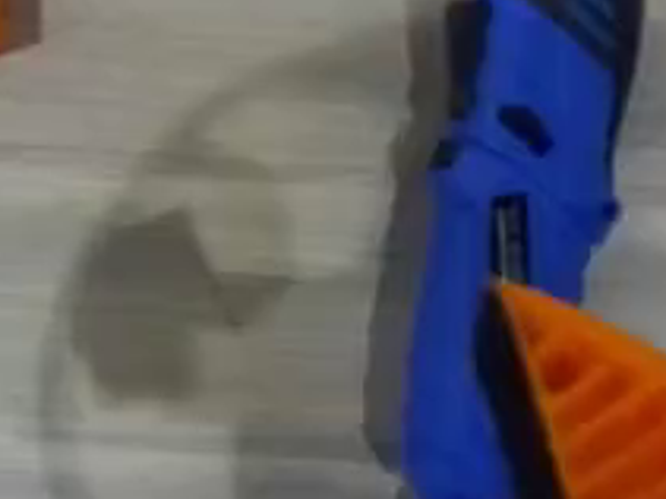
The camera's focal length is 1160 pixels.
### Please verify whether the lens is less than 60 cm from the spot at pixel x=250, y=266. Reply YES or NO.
YES

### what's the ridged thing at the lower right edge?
orange gripper finger

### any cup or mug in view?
no, none visible

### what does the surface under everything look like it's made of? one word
wood

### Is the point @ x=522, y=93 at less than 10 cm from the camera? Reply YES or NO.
NO

